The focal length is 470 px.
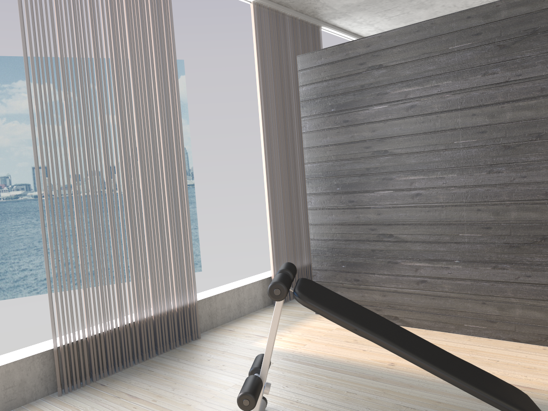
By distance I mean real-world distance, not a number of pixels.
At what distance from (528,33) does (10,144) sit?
3147 centimetres

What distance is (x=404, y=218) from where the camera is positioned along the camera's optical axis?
3.42 m

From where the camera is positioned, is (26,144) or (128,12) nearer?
(128,12)

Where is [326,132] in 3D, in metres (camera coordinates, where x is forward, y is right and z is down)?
(3.76, 0.42, -0.58)

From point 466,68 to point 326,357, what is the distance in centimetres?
207

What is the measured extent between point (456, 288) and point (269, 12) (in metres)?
2.89

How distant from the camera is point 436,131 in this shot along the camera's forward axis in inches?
127

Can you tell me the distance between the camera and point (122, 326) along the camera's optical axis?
3067mm

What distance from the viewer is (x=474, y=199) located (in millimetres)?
3111

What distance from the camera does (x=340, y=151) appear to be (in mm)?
3702

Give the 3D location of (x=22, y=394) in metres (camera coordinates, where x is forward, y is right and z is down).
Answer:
(2.65, -1.41, 1.06)

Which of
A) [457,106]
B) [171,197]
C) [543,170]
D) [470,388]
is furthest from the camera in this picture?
[171,197]

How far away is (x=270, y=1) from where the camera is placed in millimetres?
4297

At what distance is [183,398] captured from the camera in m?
2.59

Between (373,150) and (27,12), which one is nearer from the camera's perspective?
(27,12)

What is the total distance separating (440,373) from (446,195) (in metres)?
1.63

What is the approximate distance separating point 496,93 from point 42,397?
129 inches

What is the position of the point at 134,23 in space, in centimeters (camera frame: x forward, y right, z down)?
(323, -95, -123)

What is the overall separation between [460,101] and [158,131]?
2.06m

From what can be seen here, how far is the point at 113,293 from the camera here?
3.03 meters

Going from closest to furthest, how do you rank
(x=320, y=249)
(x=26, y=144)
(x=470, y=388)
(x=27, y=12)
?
(x=470, y=388) → (x=27, y=12) → (x=320, y=249) → (x=26, y=144)

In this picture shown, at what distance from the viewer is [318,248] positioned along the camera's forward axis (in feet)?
12.8
